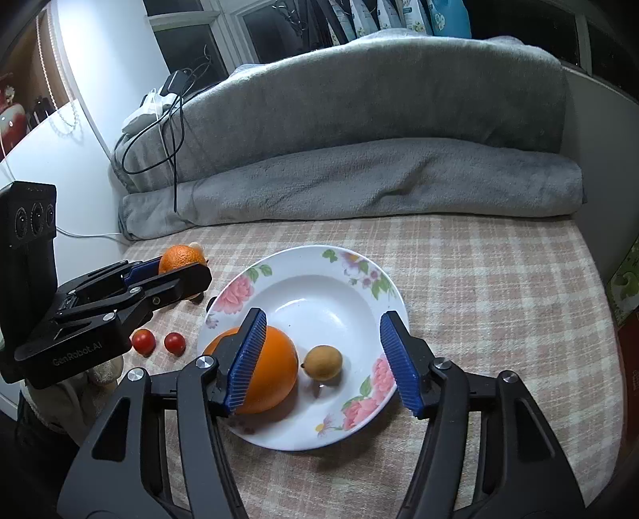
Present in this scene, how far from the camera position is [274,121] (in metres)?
0.28

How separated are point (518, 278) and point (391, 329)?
17.8 centimetres

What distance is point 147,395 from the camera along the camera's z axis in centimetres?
5.3

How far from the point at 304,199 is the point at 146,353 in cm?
28.3

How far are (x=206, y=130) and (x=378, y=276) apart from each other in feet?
1.04

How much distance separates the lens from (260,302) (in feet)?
0.75

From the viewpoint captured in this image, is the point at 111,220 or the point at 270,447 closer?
the point at 270,447

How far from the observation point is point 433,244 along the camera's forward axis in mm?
239

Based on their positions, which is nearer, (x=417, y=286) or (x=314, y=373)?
(x=314, y=373)

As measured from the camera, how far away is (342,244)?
0.28 metres

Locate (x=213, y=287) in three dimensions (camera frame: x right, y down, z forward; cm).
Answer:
(-13.4, 4.4, 28.4)

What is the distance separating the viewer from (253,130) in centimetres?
29.8

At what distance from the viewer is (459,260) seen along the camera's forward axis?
216 mm

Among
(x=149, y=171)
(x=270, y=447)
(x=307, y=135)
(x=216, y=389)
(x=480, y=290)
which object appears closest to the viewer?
(x=216, y=389)

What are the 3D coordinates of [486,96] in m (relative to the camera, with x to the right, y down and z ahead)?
(0.182, -0.172, 0.184)

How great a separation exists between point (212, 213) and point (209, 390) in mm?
340

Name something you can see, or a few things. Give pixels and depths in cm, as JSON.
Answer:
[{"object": "large orange", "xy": [265, 369], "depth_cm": 13.8}, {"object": "small yellow-brown fruit", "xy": [322, 362], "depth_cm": 15.2}, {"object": "plate", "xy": [303, 255], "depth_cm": 23.6}]

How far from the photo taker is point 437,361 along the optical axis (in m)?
0.07
